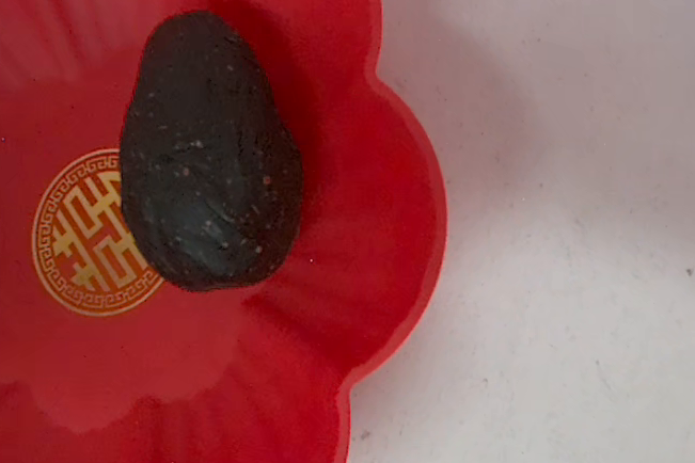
(1) What does the blackish avocado measure across?
Solution: 5.5 centimeters.
(2) Estimate depth: the blackish avocado.
Solution: 22.0 centimeters.
(3) If you measured the blackish avocado with a tape, what would you get along its longest side?
Solution: 8.9 centimeters.
